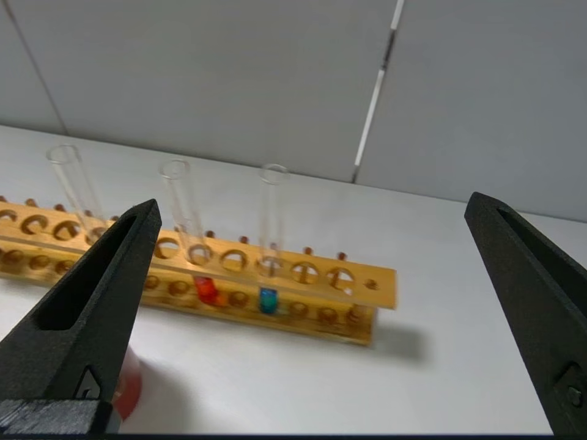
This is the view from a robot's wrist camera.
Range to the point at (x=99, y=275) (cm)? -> 9 cm
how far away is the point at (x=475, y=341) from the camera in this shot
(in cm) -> 40 cm
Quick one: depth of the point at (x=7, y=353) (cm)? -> 7 cm
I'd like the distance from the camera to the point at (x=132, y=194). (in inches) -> 19 in
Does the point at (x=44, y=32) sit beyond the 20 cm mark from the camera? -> yep
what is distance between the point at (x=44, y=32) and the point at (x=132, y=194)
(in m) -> 0.20 m
